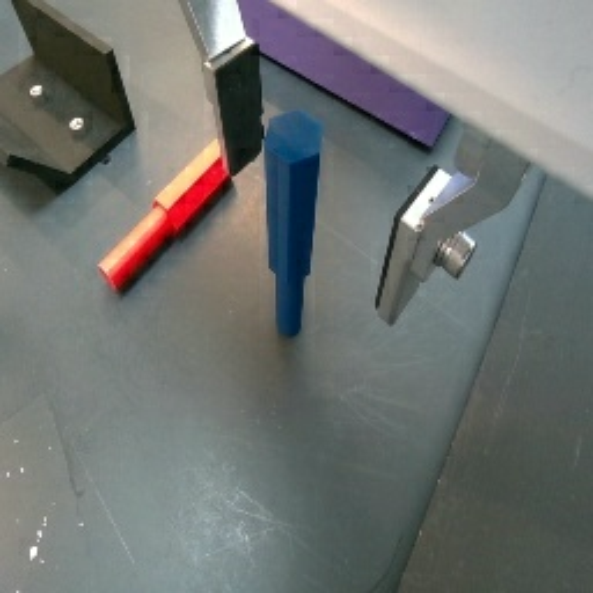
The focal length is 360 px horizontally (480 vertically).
- farther one between the spot at [311, 54] and the spot at [72, 568]: The spot at [311, 54].
- depth at the spot at [339, 503]: 7 inches.
- distance from camera to the spot at [376, 390]: 8 inches.
- the spot at [348, 232] distance from viewpoint: 10 inches.
